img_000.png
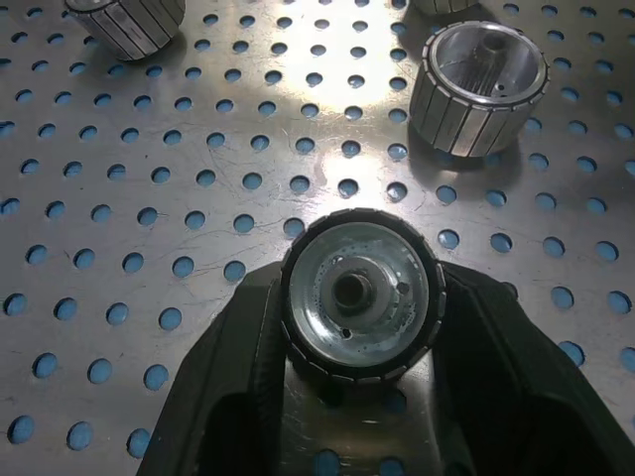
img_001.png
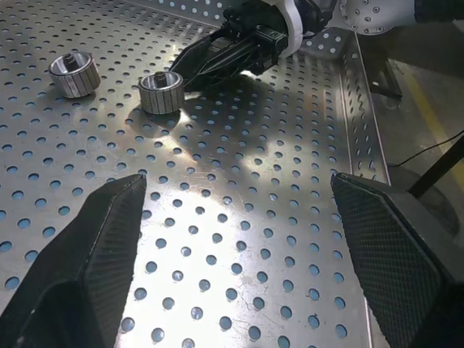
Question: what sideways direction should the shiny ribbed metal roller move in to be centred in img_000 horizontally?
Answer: left

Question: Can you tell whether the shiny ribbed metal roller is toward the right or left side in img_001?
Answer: left

